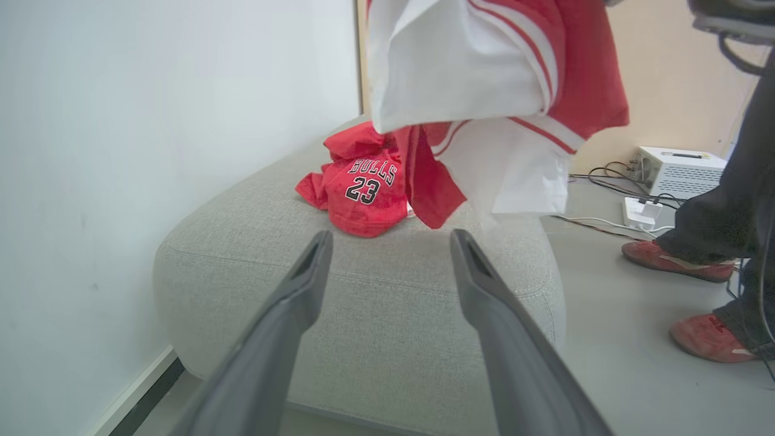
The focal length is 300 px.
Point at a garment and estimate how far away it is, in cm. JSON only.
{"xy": [356, 189], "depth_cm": 35.2}
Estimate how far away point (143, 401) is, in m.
0.48
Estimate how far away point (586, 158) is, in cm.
126.4
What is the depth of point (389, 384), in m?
0.33
